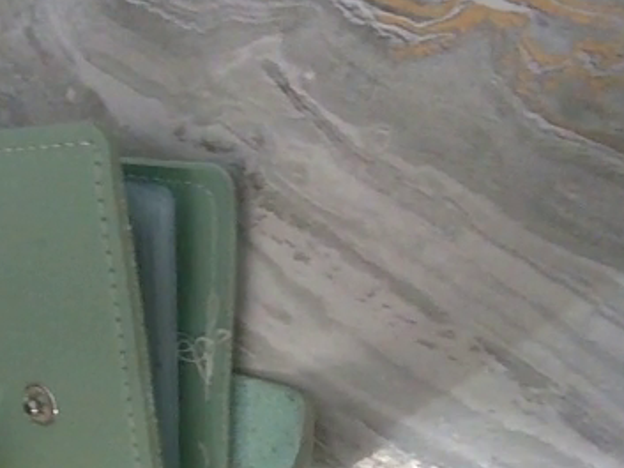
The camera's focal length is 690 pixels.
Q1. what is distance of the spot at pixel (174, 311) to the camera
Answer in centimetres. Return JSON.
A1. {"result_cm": 13.1}

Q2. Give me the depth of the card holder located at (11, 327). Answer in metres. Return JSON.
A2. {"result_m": 0.130}

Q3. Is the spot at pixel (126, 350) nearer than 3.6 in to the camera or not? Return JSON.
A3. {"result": false}

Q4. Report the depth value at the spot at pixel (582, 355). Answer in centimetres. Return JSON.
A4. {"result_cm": 11.3}

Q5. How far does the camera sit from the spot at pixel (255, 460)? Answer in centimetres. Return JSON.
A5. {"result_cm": 13.8}

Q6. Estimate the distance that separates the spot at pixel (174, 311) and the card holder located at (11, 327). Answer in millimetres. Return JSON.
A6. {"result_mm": 32}

